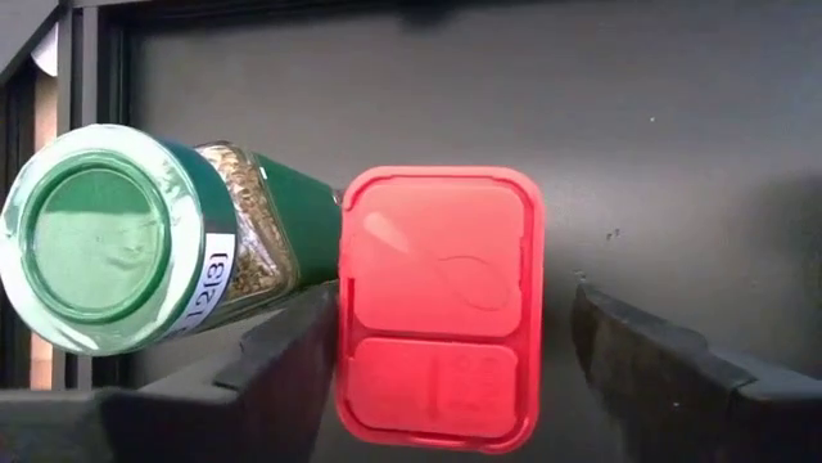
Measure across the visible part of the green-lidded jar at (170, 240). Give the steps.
True size ≈ 3.4 cm
Opposite edges: (170, 142), (170, 337)
Size in pixels = 337 − 142 = 195 px
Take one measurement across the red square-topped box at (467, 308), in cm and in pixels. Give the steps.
True size ≈ 4.1 cm
Opposite edges: (341, 305), (541, 311)
Size in pixels = √((541 − 341)² + (311 − 305)²) = 200 px
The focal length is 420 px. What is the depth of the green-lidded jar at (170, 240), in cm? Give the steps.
Depth = focal length × true size / size in pixels = 420 × 3.4 / 195 = 7.3 cm
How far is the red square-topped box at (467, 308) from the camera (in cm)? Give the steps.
Depth = focal length × true size / size in pixels = 420 × 4.1 / 200 = 8.6 cm
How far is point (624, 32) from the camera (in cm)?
16.5
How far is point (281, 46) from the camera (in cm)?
18.4
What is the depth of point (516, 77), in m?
0.170
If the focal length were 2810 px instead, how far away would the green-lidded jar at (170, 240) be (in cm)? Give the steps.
Depth = focal length × true size / size in pixels = 2810 × 3.4 / 195 = 49.0 cm
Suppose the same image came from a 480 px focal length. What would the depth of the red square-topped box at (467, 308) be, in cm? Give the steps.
Depth = focal length × true size / size in pixels = 480 × 4.1 / 200 = 9.8 cm
